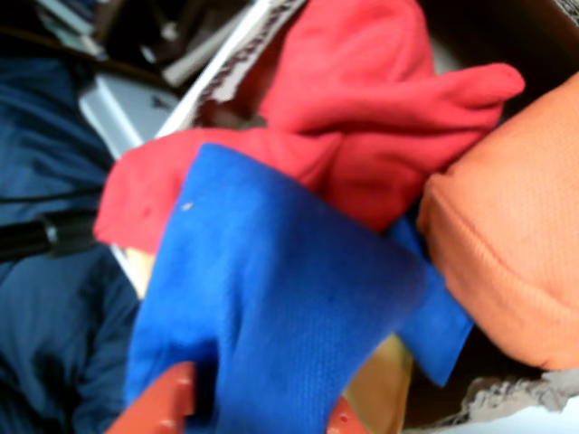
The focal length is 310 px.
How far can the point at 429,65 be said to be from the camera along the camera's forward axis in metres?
0.11

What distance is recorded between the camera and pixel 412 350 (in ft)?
0.39

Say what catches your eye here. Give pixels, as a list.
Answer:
- bag (272, 316)

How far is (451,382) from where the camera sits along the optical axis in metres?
0.12

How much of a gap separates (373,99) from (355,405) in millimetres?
97

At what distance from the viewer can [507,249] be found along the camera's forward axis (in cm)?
7.5

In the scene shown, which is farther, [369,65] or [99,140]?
[99,140]

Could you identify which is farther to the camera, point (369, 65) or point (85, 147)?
point (85, 147)

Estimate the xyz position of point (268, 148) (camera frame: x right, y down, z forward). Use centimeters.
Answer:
(-0.8, -2.9, 12.5)

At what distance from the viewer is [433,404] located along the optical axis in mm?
119

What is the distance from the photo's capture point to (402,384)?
116 mm

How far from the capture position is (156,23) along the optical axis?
72.4 centimetres

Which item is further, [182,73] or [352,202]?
[182,73]

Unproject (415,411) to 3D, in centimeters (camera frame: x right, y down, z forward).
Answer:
(5.0, 7.4, 12.3)

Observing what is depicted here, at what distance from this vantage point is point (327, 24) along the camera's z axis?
0.325ft

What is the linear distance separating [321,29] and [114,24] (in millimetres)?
778

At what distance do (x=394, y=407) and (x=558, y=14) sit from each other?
0.420 ft

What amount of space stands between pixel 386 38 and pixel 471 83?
0.095ft
